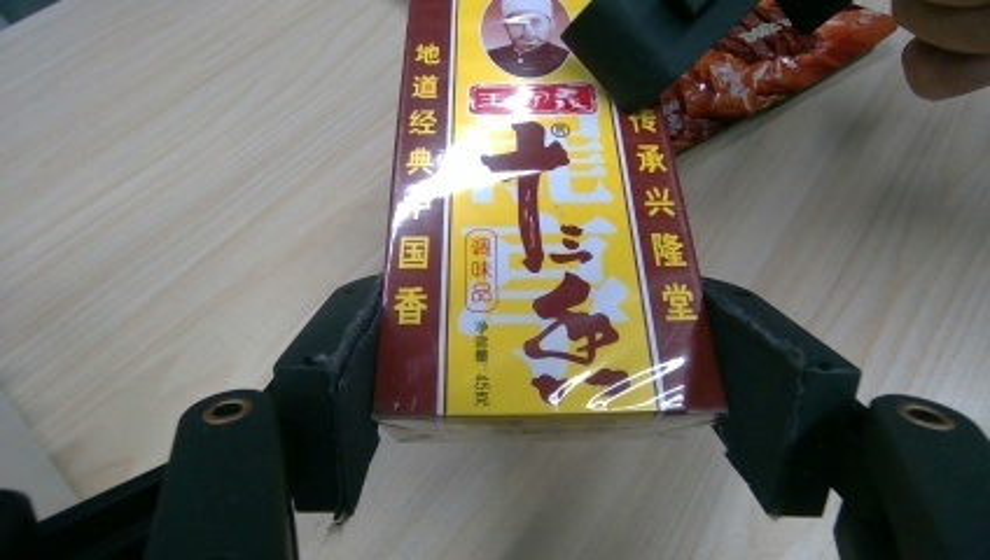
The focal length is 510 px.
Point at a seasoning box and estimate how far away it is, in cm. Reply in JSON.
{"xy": [547, 334], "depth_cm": 7.7}
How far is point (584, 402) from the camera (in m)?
0.074
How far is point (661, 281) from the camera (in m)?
0.082
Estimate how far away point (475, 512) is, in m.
0.146
